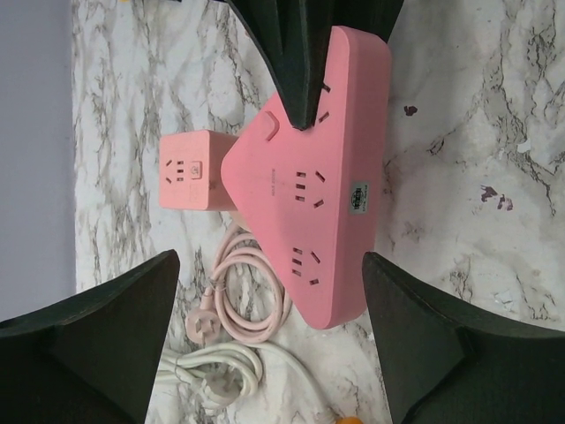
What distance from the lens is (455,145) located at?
232 millimetres

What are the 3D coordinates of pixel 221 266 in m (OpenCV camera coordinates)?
(-0.064, 0.049, 0.343)

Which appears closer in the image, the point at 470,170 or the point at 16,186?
the point at 470,170

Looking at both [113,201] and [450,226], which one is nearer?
[450,226]

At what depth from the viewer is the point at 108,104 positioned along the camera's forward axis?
1.690 ft

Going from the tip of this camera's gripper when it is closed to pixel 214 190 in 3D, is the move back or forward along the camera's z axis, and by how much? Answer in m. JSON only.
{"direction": "forward", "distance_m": 0.103}

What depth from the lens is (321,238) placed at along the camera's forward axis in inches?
6.85

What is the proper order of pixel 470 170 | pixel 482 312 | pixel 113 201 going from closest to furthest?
pixel 482 312, pixel 470 170, pixel 113 201

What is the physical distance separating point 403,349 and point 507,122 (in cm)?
18.2

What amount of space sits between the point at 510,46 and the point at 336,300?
0.626ft

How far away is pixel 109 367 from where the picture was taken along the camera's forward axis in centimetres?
9.1

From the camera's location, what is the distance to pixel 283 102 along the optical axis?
0.578 ft

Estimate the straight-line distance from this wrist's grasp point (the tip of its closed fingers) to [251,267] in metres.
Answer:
0.20

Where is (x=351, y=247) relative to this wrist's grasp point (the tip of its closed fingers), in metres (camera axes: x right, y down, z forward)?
(0.040, -0.003, 0.024)

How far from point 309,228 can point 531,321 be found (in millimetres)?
150

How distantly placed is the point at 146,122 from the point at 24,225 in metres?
0.28

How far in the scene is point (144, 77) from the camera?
1.495 ft

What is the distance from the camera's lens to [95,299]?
92 mm

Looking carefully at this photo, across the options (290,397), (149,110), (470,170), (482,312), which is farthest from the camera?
(149,110)

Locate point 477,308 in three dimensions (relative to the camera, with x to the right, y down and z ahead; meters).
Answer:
(0.048, 0.023, 0.086)

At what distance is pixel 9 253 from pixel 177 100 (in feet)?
1.22

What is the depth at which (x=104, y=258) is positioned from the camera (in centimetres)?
52.1

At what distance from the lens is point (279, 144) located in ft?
0.63

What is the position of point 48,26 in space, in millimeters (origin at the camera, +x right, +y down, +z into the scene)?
(-403, -322, 581)

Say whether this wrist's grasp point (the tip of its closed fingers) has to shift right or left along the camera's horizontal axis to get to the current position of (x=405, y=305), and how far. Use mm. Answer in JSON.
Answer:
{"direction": "right", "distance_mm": 41}

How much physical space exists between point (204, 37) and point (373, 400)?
0.40 m

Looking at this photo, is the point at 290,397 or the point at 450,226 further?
the point at 290,397
